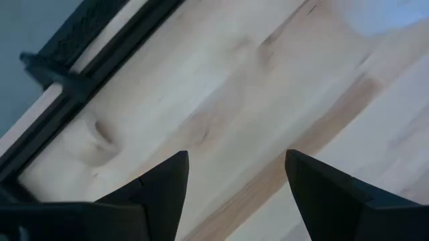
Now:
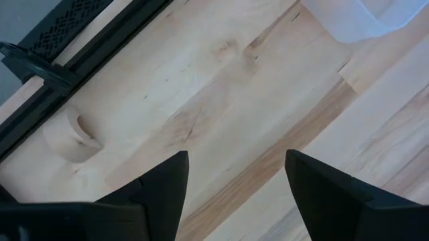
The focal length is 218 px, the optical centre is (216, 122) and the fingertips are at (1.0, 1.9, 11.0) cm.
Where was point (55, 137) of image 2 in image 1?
[74, 142]
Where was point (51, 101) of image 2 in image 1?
[69, 108]
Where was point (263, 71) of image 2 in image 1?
[278, 69]
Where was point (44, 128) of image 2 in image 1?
[64, 135]
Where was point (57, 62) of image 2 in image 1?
[74, 69]
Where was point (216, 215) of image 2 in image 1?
[234, 217]
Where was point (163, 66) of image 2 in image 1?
[176, 68]
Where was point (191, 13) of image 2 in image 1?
[202, 14]
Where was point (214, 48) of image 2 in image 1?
[226, 48]
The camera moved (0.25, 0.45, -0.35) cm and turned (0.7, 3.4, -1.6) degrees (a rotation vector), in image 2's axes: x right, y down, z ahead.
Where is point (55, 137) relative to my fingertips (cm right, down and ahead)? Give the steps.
Match in image 1: (74, 142)
Lens distortion: small
With the camera's turn undone = (74, 142) rotated by (-0.7, -3.4, 1.6) degrees = (54, 141)
Disparity in y = 141 - 137 = 4 px, too small to triangulate
Estimated depth ≈ 22.2 cm
Right of the camera ≈ -16.6 cm
Down from the camera ≈ 1.5 cm
Offset = (right, down, depth) - fingertips = (-16.6, 1.5, 22.2) - (1.0, 1.9, 11.0) = (-17.6, -0.4, 11.2) cm
Is that point where the fingertips would close? no
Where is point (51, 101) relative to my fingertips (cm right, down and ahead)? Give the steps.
Match in image 1: (69, 108)
Lens distortion: small
With the camera's turn undone = (69, 108) rotated by (-0.7, -3.4, 1.6) degrees = (50, 106)
Disparity in y = 106 - 101 = 5 px, too small to triangulate
Estimated depth ≈ 22.9 cm
Right of the camera ≈ -17.6 cm
Down from the camera ≈ -2.3 cm
Offset = (right, down, depth) - fingertips = (-17.6, -2.3, 22.9) - (1.0, 1.9, 11.0) = (-18.6, -4.2, 11.9) cm
Is that point where the fingertips would close? no
